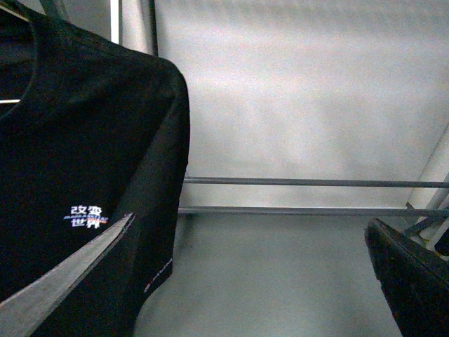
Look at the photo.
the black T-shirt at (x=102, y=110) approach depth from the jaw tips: 20.0 cm.
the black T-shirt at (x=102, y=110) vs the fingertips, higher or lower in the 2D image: Higher.
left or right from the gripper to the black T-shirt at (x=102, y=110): Left.
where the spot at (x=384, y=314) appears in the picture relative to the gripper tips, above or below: Below.
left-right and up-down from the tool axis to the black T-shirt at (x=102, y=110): 13.5 cm to the left, then 2.1 cm down.
